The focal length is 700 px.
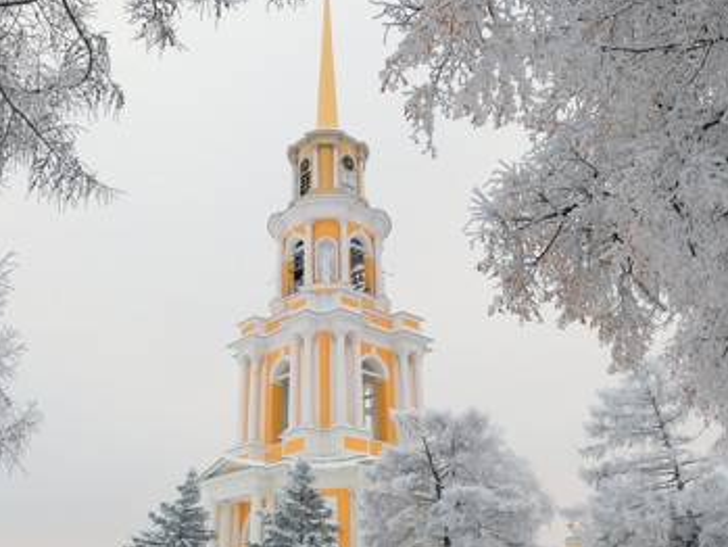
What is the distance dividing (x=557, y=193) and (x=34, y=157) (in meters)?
4.09

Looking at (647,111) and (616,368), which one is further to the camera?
(616,368)

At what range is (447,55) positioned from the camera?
4292 millimetres

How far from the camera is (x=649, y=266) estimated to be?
4.39 meters

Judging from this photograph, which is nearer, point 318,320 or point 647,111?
point 647,111

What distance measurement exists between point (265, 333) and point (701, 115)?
33741mm

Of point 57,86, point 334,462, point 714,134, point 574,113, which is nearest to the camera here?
point 714,134

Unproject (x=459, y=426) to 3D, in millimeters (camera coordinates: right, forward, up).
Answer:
(3613, 26295, -5810)

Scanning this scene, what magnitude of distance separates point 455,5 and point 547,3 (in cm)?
52

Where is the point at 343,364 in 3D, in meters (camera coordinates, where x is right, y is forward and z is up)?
(-1.02, 33.98, -4.47)

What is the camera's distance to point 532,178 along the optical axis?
5.78 m

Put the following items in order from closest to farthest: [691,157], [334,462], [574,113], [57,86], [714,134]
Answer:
1. [691,157]
2. [714,134]
3. [57,86]
4. [574,113]
5. [334,462]

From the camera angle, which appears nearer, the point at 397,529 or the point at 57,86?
the point at 57,86

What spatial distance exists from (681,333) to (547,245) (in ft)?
8.09

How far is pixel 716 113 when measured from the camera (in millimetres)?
4201

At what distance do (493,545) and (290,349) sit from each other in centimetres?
1520

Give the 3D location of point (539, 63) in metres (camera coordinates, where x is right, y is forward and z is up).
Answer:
(1.04, 4.19, 1.24)

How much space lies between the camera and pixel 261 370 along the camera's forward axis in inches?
1461

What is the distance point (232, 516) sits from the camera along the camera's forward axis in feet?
110

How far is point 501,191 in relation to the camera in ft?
19.5

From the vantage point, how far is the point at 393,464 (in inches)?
1043

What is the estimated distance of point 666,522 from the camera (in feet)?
82.7

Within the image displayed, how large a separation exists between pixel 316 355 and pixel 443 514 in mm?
12056
